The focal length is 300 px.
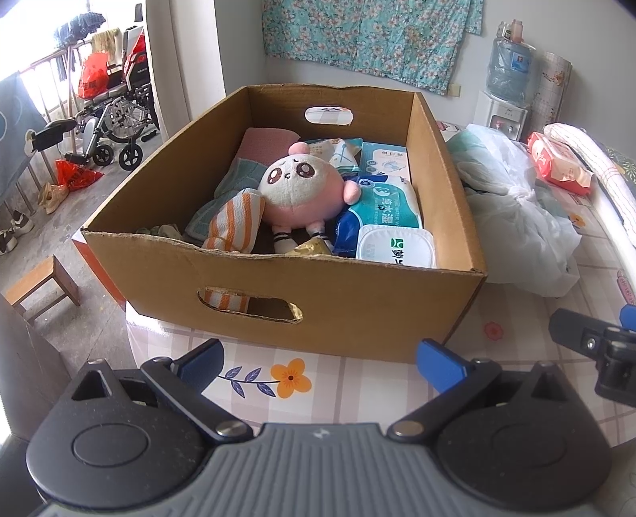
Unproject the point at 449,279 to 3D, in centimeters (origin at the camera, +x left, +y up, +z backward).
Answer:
(-7.0, -1.0, -14.7)

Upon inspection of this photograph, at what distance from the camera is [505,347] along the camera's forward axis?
0.25 metres

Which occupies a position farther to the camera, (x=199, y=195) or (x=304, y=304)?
(x=199, y=195)

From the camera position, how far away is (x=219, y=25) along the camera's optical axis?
1202 mm

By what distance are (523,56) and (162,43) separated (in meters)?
2.07

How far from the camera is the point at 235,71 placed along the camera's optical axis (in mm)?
1495

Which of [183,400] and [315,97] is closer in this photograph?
[183,400]

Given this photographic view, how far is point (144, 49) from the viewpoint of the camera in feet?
4.08

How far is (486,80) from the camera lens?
1.43 m

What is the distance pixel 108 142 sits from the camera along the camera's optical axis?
171.3 cm

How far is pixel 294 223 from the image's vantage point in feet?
0.99

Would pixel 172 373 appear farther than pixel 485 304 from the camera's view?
No

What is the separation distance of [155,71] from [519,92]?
214.2 cm

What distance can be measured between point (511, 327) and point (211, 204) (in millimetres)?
361

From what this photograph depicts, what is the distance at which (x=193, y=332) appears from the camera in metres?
0.26

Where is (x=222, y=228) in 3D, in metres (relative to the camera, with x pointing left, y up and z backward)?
(0.086, 0.027, -0.259)

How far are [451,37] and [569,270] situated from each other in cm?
187.7

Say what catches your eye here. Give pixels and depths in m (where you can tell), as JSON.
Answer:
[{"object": "wheelchair", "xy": [114, 119], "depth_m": 1.479}, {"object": "orange-striped cloth", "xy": [234, 219], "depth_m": 0.260}, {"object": "wooden stool", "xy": [33, 278]}, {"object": "brown cardboard box", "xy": [358, 307], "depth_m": 0.178}, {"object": "teal towel", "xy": [234, 179], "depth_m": 0.358}, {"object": "red wipes pack", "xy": [558, 163], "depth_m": 0.434}]
